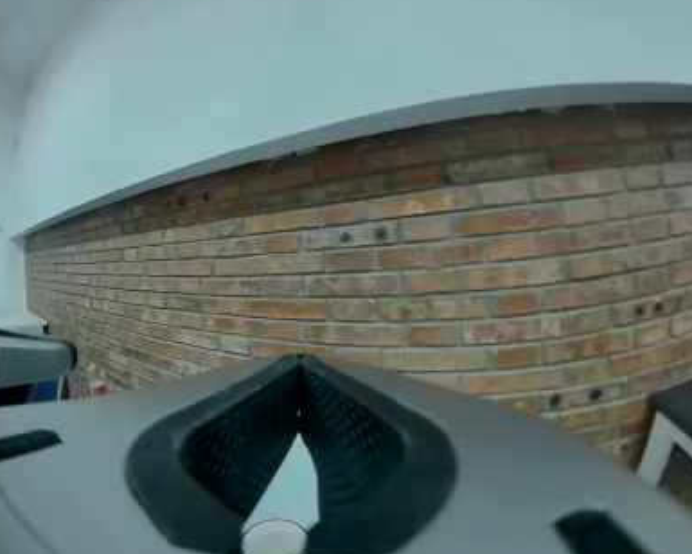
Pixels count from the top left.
Is the surface at (108, 36) less than 50 centimetres from the camera?
=> Nope
I need to know: is the surface at (466, 371) over 24 centimetres from the camera?
=> Yep
What's the length of the vector from the surface at (466, 371) to the surface at (169, 328) in cm? No need to be exact.
=> 91
Need depth of the surface at (117, 301) from the camera. (Unit: cm) No need to be exact.
=> 93
Could you estimate how far the surface at (346, 151) is from the camera in cm? No need to be exact.
=> 61
